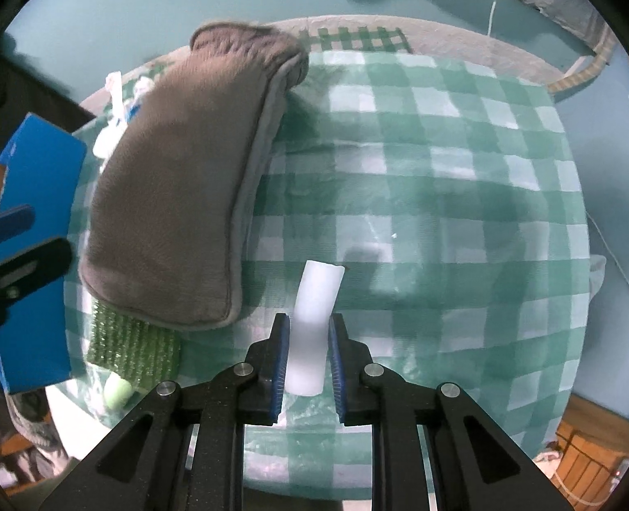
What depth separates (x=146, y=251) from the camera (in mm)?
111

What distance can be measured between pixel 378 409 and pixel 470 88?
0.246 metres

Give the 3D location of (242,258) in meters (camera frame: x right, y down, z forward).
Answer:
(-0.048, 0.002, 0.164)

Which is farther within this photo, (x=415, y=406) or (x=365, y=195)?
(x=365, y=195)

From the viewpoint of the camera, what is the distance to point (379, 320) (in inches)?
5.89

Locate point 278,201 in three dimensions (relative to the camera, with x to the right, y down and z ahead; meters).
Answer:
(-0.024, -0.036, 0.165)

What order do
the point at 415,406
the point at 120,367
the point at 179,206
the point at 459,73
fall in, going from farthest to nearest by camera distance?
the point at 459,73
the point at 120,367
the point at 179,206
the point at 415,406

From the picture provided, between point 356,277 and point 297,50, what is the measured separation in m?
0.154

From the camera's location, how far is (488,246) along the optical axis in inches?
5.68

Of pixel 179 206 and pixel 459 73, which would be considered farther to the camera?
pixel 459 73

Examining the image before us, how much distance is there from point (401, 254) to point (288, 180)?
0.291 feet

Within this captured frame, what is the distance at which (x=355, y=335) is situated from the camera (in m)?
0.150

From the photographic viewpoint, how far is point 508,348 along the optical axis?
0.439 ft

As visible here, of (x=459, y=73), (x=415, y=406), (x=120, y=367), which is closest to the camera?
(x=415, y=406)

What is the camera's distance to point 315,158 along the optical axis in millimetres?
165

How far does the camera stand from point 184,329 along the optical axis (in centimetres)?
13.9

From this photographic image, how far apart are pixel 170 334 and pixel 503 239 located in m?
0.245

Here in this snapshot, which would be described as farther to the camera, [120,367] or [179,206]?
[120,367]

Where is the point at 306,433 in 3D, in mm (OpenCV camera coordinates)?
(-5, 124, 146)

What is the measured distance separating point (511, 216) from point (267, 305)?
0.186 meters

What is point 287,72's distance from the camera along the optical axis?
0.432 ft

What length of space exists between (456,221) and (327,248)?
9.0cm

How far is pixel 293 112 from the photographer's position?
0.171 m
